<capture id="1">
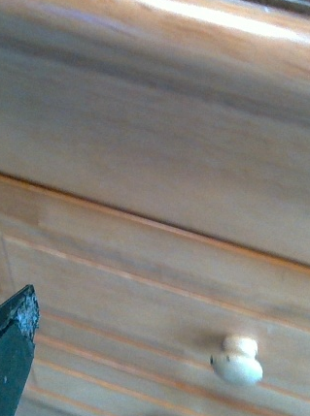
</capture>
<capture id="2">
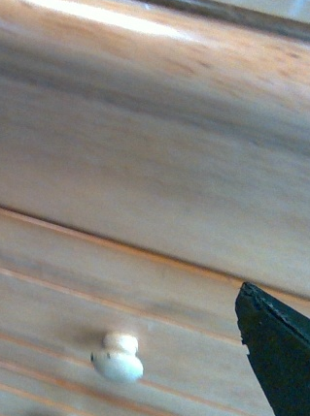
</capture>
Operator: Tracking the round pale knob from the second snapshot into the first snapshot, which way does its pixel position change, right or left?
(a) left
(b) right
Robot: b
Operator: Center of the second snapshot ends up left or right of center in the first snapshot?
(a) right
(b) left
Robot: a
